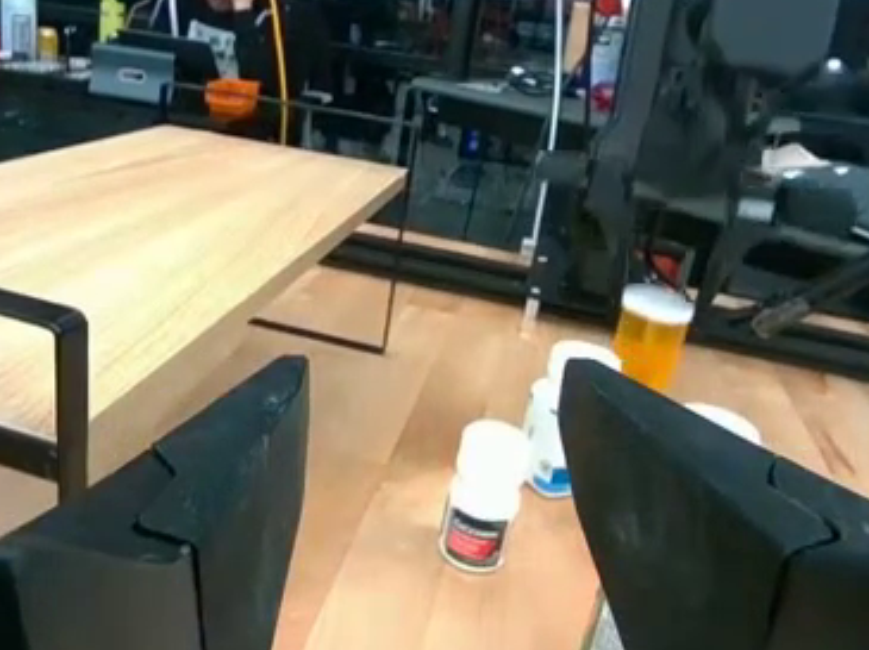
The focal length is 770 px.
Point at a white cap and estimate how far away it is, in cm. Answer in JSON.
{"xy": [651, 301], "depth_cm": 50.2}
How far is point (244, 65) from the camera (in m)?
2.369
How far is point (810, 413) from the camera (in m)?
0.595
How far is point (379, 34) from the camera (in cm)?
311.2
